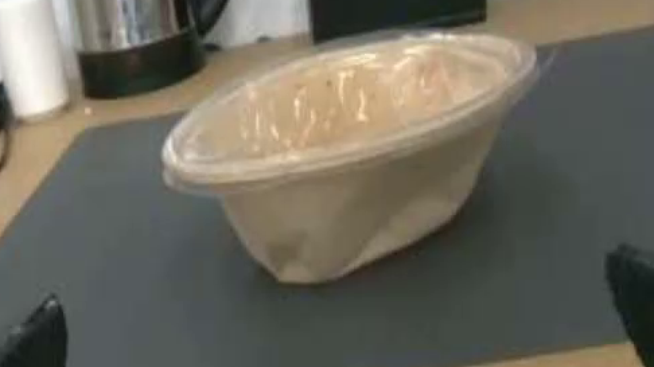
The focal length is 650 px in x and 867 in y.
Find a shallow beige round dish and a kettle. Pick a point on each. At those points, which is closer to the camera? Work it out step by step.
Shallow beige round dish: at (343, 153), depth: about 27.8 cm
Kettle: at (141, 12), depth: about 71.1 cm
Compare the depths: 27.8 < 71.1
Closer: shallow beige round dish
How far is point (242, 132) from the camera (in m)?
0.383
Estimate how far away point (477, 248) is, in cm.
34.4
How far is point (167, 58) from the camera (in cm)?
73.4
